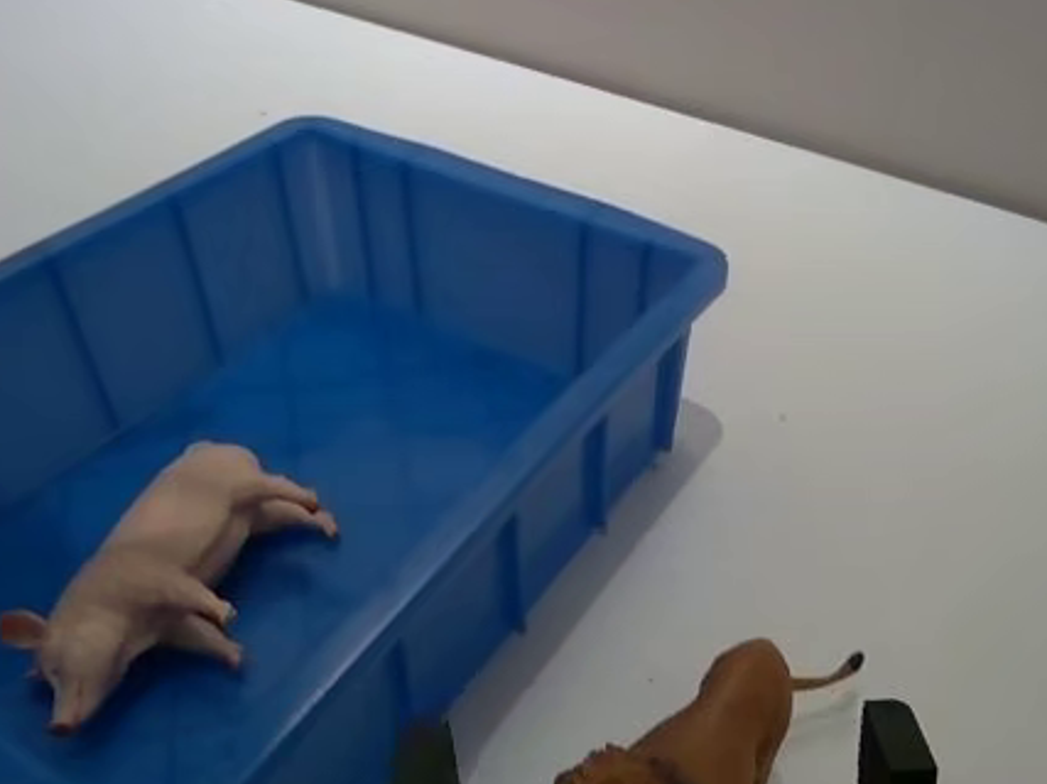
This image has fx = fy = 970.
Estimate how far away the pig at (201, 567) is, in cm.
26.1
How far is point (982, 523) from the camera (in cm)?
33.5
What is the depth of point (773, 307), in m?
0.42
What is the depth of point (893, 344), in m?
0.41
